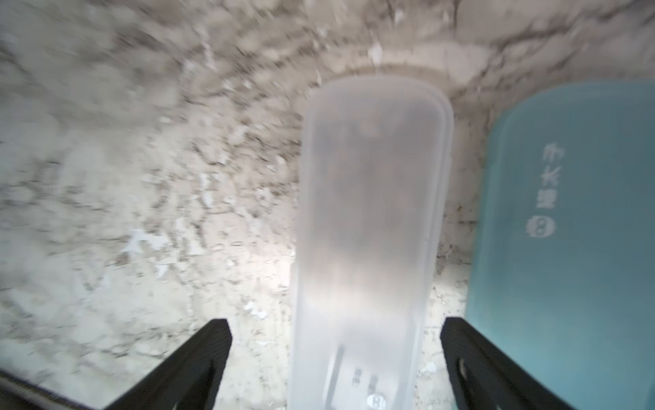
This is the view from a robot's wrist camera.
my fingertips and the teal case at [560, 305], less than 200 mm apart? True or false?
true
